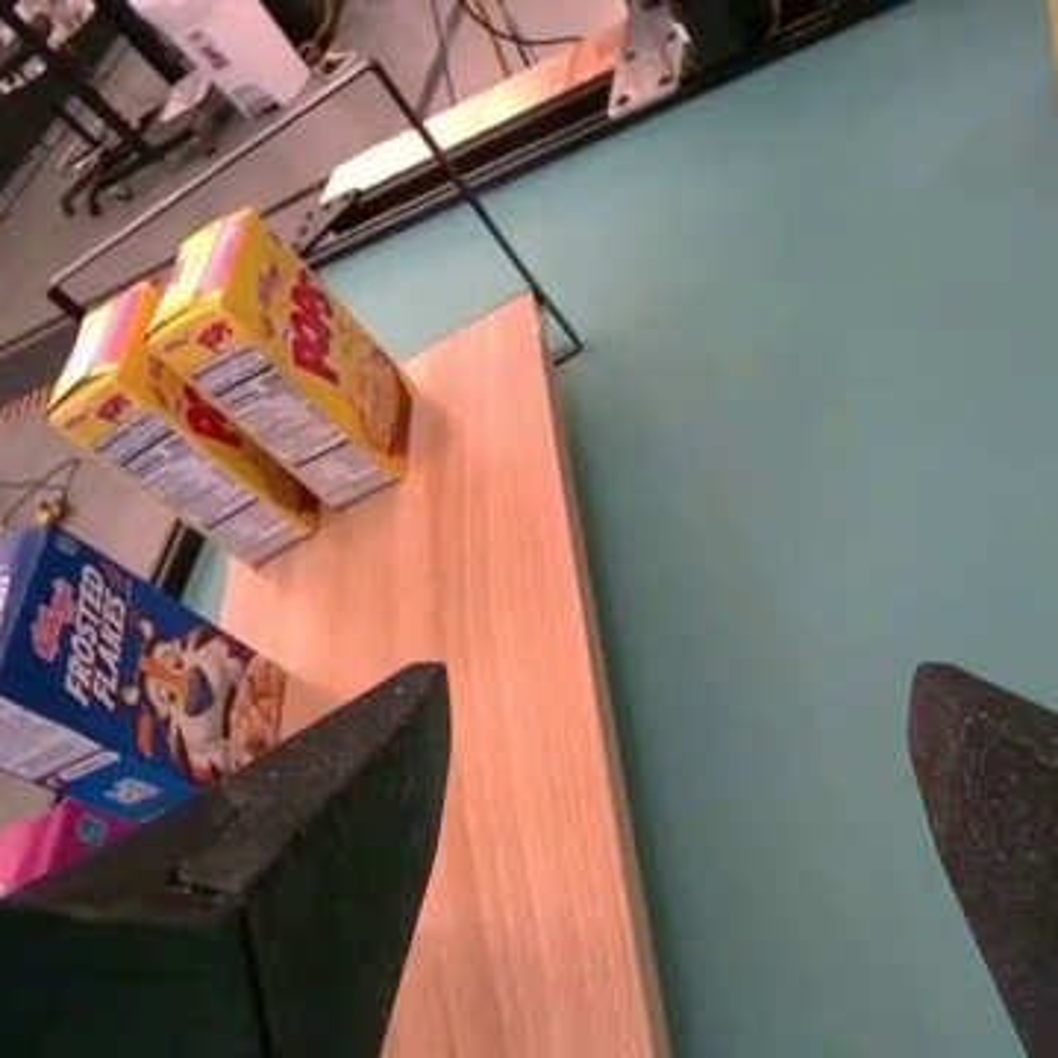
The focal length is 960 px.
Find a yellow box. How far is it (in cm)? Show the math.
Location: (139, 421)
Edges: (82, 327), (258, 562)
Apparent span = √((258 - 82)² + (562 - 327)²) = 294 px
Real span ≈ 13.2 cm
Depth = focal length × real span / apparent span = 960 × 13.2 / 294 = 43.1 cm
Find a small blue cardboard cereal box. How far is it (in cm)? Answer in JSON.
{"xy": [95, 692], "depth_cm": 32.3}
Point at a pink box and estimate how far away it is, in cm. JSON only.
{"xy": [36, 847], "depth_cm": 23.0}
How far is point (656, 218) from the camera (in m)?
0.545
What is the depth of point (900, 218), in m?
0.444
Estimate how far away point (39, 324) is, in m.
3.927
